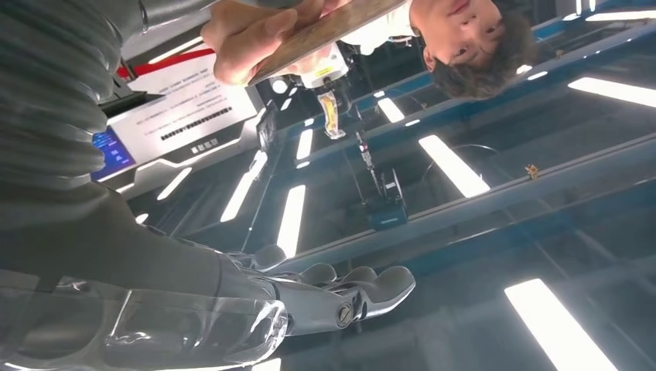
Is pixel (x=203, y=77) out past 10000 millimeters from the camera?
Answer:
no
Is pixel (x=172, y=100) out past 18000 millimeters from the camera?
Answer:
no
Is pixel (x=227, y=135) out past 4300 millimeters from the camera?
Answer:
yes
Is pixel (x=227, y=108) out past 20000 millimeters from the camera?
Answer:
no
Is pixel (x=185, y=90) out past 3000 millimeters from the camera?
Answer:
yes
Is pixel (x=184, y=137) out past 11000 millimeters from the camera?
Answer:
no
